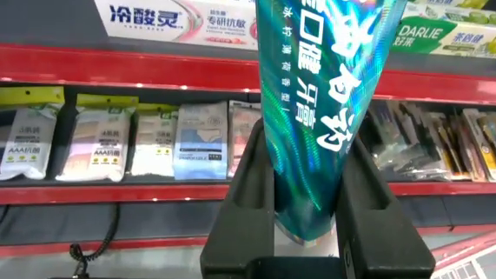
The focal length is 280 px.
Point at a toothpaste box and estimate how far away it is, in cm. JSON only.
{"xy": [440, 29], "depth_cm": 36.6}
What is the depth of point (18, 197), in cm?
63.4
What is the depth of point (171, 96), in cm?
77.8
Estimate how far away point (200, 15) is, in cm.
29.9
